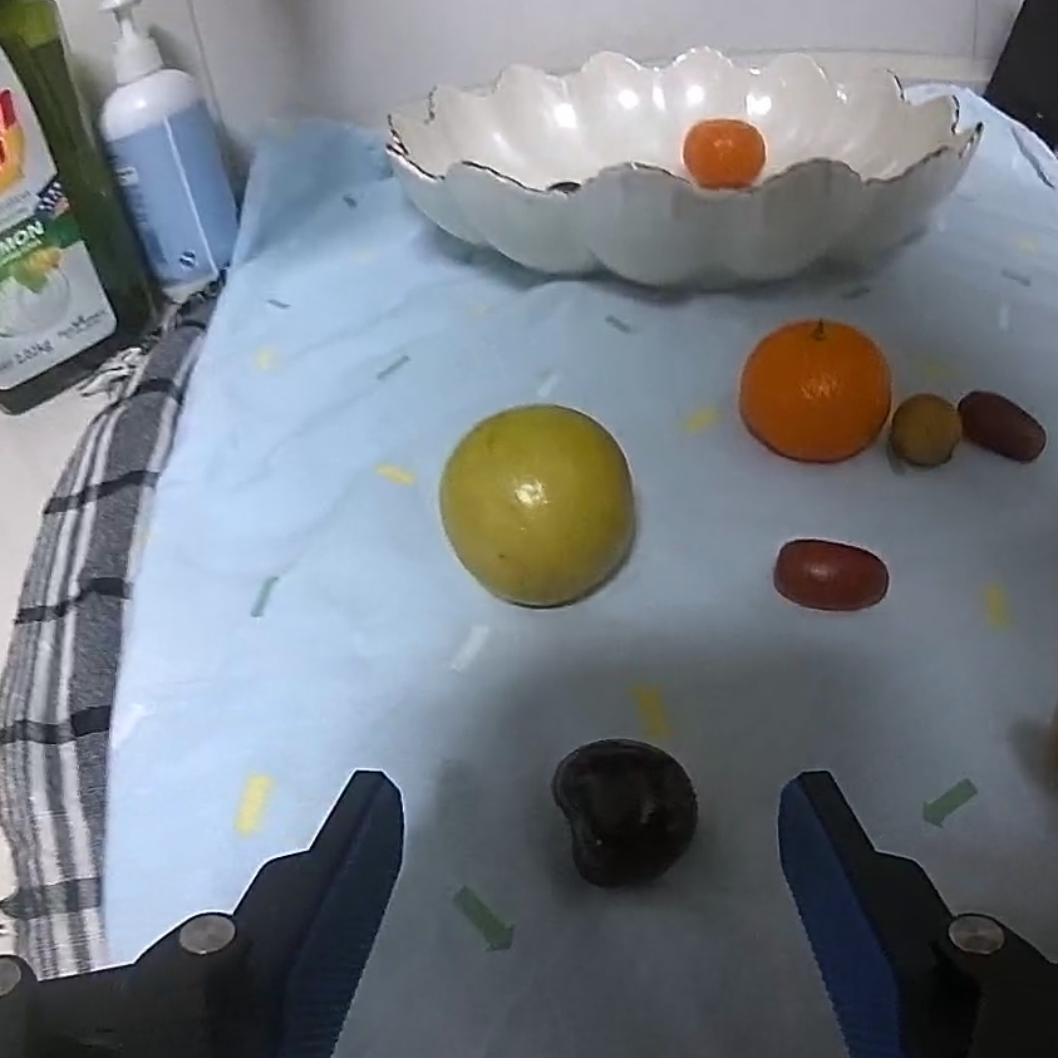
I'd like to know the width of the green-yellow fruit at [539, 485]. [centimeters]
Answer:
4.5
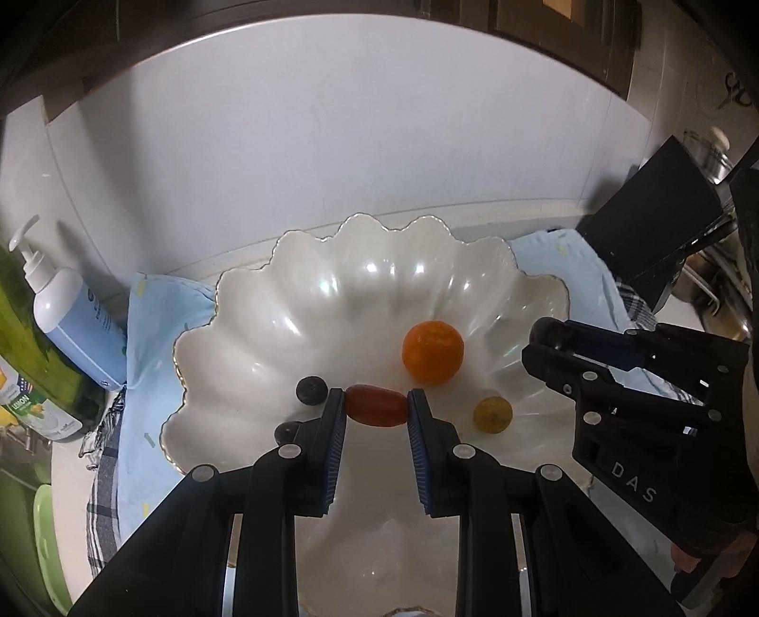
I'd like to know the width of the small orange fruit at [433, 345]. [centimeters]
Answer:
4.4
